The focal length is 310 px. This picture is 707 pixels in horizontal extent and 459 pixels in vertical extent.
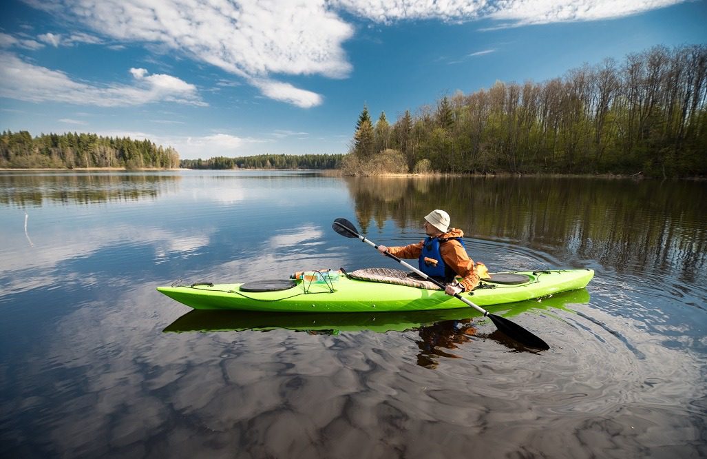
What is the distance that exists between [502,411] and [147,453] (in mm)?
3375

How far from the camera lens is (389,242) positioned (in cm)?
982

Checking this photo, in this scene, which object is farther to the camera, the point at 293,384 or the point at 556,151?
the point at 556,151

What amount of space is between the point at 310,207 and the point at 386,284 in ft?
42.1

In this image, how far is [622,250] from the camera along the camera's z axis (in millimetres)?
8438

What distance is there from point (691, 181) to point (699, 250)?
1207 inches

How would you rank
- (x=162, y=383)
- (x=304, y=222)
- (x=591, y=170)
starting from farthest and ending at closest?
1. (x=591, y=170)
2. (x=304, y=222)
3. (x=162, y=383)

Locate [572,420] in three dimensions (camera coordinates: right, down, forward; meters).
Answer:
(2.15, 1.88, 3.02)

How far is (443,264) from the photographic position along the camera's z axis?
5441mm

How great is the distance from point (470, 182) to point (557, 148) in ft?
62.0

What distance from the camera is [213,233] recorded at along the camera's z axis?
1090 centimetres

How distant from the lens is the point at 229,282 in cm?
662

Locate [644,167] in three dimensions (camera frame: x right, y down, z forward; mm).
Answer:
(31838, -6828, 33656)

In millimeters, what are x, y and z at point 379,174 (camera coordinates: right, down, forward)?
(3934, -8231, 46188)

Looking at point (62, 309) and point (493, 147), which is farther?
point (493, 147)

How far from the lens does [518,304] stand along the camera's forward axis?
5.68 meters

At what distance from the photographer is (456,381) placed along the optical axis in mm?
3604

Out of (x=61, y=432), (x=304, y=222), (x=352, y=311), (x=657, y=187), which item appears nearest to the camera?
(x=61, y=432)

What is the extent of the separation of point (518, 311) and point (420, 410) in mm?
3205

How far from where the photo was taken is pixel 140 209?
52.7 ft

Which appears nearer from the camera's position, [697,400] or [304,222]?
[697,400]

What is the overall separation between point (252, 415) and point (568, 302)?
564 cm

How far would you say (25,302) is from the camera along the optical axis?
18.4 ft
